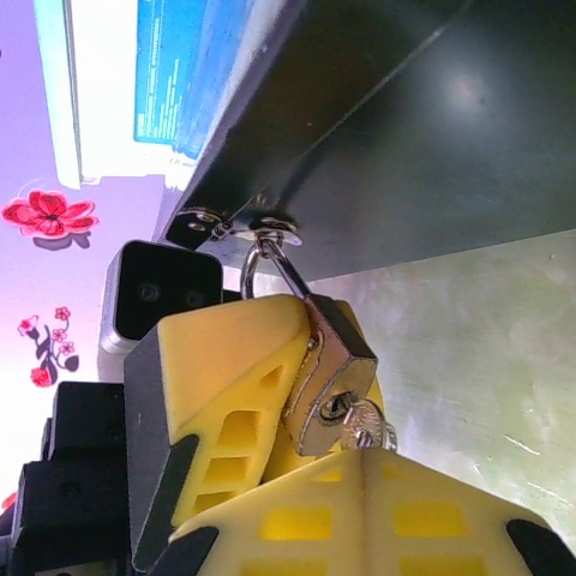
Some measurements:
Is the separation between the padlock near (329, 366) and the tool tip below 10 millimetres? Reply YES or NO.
NO

